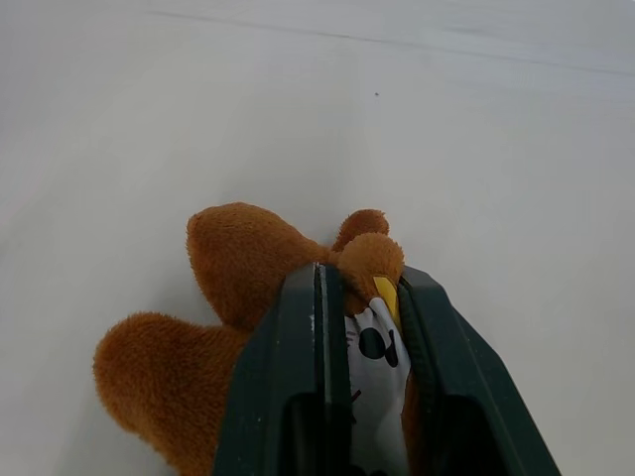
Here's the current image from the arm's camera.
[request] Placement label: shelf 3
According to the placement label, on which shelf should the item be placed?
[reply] The item should be placed on shelf 3.
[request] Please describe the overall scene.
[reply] A dark two-fingered gripper reaches in from the bottom of the view and closes around a brown plush toy. The toy has a white section with black markings and a small patch of yellow. The surface behind it is plain and pale, with a faint line running across the top.
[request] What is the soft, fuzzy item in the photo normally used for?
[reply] Play or cuddling
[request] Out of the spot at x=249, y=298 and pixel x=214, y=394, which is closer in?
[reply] pixel x=214, y=394
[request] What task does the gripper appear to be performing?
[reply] The gripper appears to be grasping a brown plush toy.
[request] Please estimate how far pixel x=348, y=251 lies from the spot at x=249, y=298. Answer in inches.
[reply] 1.1
